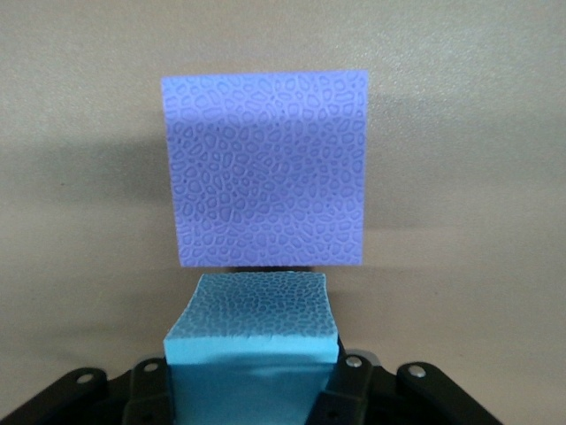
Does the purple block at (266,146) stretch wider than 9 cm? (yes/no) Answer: no
